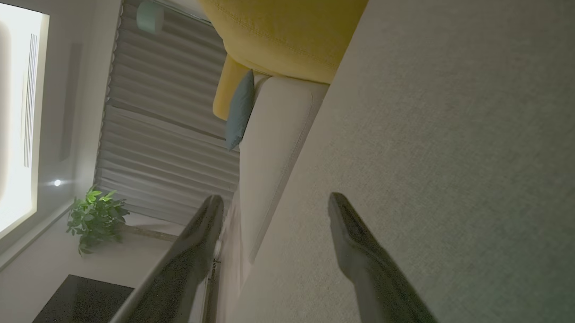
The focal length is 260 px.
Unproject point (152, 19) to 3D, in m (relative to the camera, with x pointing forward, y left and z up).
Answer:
(2.845, 1.466, 1.547)

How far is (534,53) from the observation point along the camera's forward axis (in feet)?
0.479

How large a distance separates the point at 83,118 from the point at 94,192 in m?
1.068

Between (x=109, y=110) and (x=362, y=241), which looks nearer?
(x=362, y=241)

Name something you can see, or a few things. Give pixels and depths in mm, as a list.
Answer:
- potted plant (96,218): 3020 mm

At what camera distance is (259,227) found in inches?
28.66

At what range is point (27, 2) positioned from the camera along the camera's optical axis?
212.0 cm

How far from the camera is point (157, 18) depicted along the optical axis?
9.389ft

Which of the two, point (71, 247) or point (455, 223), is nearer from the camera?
point (455, 223)

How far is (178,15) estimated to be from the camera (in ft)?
10.947

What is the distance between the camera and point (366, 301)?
7.0cm

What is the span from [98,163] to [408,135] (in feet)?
14.951

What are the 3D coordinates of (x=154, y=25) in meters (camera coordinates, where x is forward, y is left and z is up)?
(2.894, 1.467, 1.509)

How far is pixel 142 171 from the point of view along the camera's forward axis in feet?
12.675

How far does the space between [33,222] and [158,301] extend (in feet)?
14.133

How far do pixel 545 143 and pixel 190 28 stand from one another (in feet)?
12.945

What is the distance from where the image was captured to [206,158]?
3963mm
